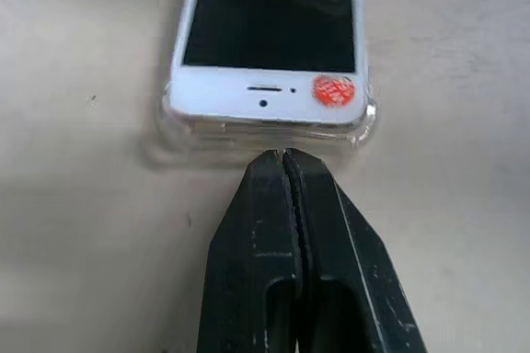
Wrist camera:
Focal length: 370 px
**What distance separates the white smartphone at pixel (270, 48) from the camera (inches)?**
4.4 in

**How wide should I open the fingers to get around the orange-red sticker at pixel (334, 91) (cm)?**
1.2 cm

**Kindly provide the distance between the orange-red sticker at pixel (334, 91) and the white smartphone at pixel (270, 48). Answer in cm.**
2.4 cm

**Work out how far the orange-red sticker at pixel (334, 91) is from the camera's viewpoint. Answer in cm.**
10.5 cm

